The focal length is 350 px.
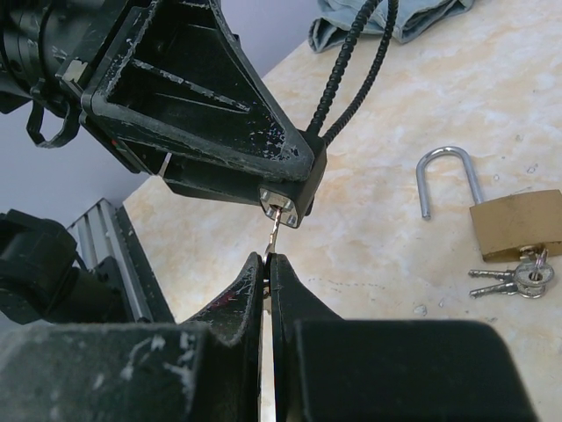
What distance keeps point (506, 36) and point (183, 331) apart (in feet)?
1.591

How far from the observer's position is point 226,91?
13.8 centimetres

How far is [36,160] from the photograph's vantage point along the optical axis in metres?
0.579

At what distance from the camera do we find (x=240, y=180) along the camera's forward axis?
0.169m

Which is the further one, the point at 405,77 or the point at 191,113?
the point at 405,77

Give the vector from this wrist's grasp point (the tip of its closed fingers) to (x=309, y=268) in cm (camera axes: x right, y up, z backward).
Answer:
(3.0, -2.9, -16.4)

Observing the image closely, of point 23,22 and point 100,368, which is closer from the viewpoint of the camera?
point 100,368

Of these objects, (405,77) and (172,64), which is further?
(405,77)

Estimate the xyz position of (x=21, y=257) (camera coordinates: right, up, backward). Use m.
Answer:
(-0.238, -0.040, -0.312)

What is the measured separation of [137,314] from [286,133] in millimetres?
341

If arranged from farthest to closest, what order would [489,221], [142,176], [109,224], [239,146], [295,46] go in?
1. [295,46]
2. [142,176]
3. [109,224]
4. [489,221]
5. [239,146]

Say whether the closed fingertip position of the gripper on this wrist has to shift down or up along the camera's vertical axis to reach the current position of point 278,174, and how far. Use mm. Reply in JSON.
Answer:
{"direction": "up", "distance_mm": 35}

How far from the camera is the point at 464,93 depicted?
0.358 m

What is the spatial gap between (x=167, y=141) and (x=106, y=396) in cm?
11.1

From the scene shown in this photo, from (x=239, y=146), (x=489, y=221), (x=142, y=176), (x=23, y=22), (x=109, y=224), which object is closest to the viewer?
(x=239, y=146)

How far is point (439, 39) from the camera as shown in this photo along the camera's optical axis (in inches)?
17.44

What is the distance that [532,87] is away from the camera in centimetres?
31.8

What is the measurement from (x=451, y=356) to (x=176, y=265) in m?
0.410

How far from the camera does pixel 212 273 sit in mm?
372

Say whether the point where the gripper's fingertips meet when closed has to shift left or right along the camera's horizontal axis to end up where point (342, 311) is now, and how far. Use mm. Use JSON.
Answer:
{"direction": "right", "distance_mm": 52}

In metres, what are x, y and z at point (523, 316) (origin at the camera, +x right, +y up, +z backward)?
(0.149, -0.063, -0.209)

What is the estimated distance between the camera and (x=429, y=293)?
24.6 cm

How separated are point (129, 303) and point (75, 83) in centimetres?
34.2

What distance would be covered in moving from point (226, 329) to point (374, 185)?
0.954ft

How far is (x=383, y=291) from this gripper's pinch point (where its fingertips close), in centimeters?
14.7

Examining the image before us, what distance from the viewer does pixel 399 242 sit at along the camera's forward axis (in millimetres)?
284

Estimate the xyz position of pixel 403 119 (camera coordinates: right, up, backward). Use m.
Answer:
(0.136, 0.105, -0.379)
